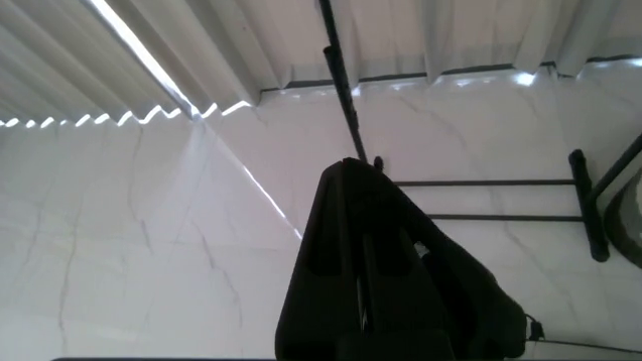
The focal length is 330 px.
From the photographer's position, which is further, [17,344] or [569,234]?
[17,344]

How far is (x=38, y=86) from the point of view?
186.3 cm

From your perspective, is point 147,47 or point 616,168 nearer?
point 616,168

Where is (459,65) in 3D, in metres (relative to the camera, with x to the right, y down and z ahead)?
(0.642, -0.536, 1.522)

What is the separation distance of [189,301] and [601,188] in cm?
149.0

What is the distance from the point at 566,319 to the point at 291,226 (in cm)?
96.8

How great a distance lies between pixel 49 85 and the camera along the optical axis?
1850 millimetres

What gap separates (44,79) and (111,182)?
27.60 inches

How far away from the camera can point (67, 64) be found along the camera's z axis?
5.660ft

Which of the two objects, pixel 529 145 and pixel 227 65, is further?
pixel 227 65

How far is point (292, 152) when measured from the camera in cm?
157.1

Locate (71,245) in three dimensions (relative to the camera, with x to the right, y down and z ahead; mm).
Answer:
(-1252, 326, 1612)

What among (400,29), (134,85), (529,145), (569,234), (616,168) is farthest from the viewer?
(134,85)

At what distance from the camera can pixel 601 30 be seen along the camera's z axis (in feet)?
3.996

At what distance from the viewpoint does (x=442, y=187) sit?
1.289m

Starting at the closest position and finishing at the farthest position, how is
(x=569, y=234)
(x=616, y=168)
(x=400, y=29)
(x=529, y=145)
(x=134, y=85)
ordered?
(x=616, y=168) < (x=569, y=234) < (x=529, y=145) < (x=400, y=29) < (x=134, y=85)

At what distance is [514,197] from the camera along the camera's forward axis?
1196 mm

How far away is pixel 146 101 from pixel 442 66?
166.0cm

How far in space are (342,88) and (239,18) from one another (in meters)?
0.934

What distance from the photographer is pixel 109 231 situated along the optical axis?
1596mm

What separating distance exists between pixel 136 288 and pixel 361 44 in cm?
149.5

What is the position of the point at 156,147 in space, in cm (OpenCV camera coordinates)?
(-92.2, -18.3, 182.5)

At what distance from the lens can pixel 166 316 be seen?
128.5 centimetres
